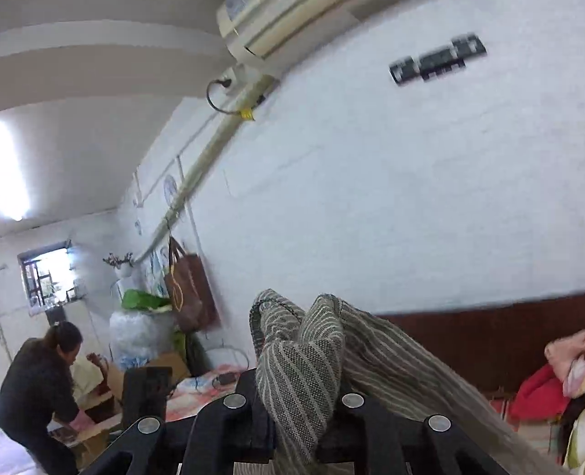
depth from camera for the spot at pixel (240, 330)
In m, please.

1.152 m

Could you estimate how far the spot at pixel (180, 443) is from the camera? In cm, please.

5.7 cm

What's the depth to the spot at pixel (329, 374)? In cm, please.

7.6 cm

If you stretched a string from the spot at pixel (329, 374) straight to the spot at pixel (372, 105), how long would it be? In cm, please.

69.0 cm

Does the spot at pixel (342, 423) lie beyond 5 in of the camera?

no

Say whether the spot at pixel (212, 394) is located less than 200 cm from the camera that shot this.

yes

